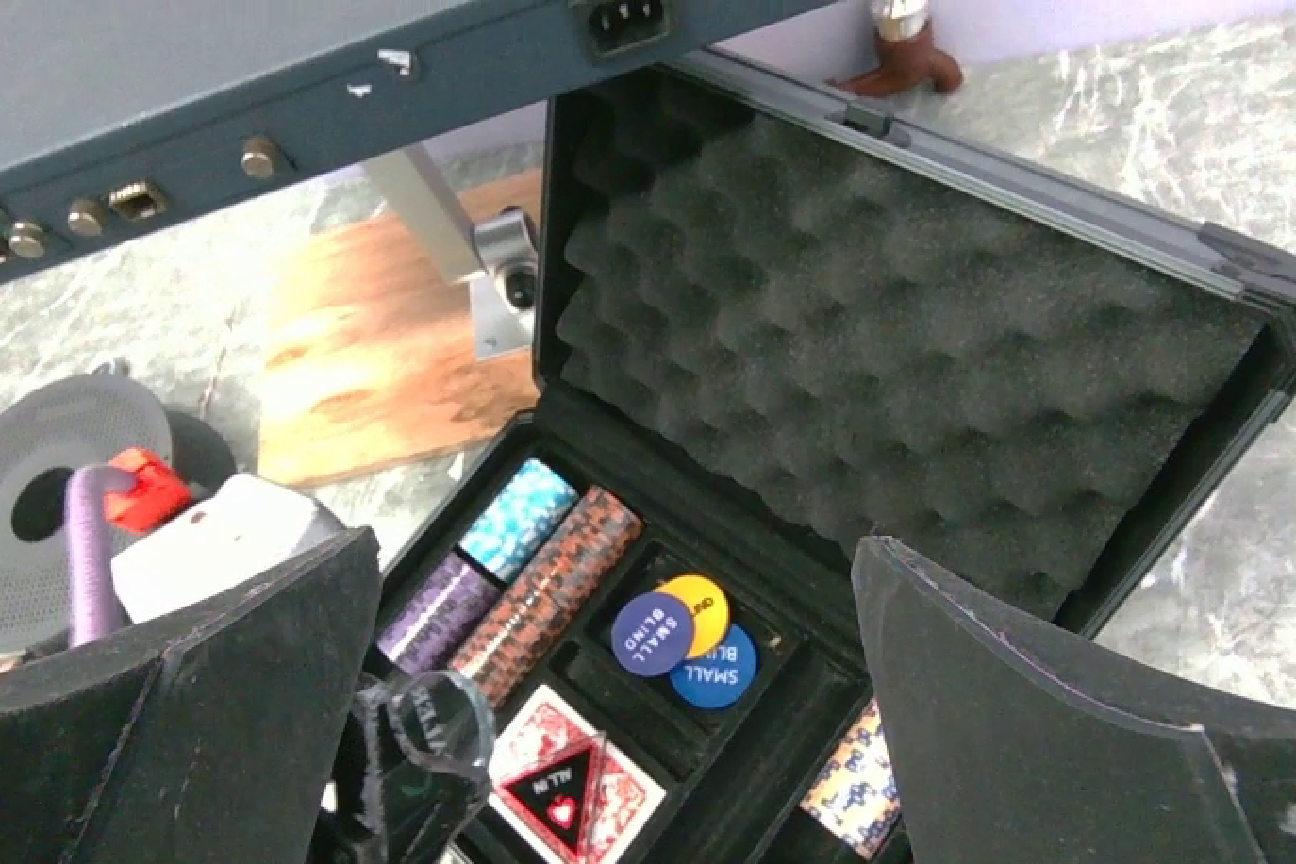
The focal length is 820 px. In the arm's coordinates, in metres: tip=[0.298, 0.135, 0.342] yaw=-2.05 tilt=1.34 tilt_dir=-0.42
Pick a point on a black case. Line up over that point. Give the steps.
Black case: pixel (736, 759)
Where the gripper would land: (797, 746)
Offset right in the picture ≈ -0.031 m
Offset up in the picture ≈ -0.006 m
Picture right, in the arm's axes = (cos(yaw), sin(yaw)) = (cos(-2.05), sin(-2.05)) = (-0.461, -0.887)
Picture up, in the arm's axes = (-sin(yaw), cos(yaw)) = (0.887, -0.461)
Move = offset right * picture right + offset up * picture up = -0.031 * (-0.461, -0.887) + (-0.006) * (0.887, -0.461) = (0.009, 0.030) m
Target = tip + move = (0.298, 0.135) + (0.009, 0.030) = (0.307, 0.165) m
Distance to move = sqrt(0.009^2 + 0.030^2) = 0.031 m
Lined up before the move (within 0.02 m)? 0.031 >= 0.02, so no
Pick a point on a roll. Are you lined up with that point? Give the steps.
Roll: pixel (519, 631)
Where the gripper would land: (797, 746)
Offset right in the picture ≈ -0.143 m
Offset up in the picture ≈ 0.061 m
Picture right, in the arm's axes = (cos(yaw), sin(yaw)) = (cos(-2.05), sin(-2.05)) = (-0.461, -0.887)
Picture up, in the arm's axes = (-sin(yaw), cos(yaw)) = (0.887, -0.461)
Move = offset right * picture right + offset up * picture up = -0.143 * (-0.461, -0.887) + 0.061 * (0.887, -0.461) = (0.120, 0.099) m
Target = tip + move = (0.298, 0.135) + (0.120, 0.099) = (0.418, 0.234) m
Distance to move = sqrt(0.120^2 + 0.099^2) = 0.156 m
Lined up (within 0.02 m)? 0.156 >= 0.02, so no
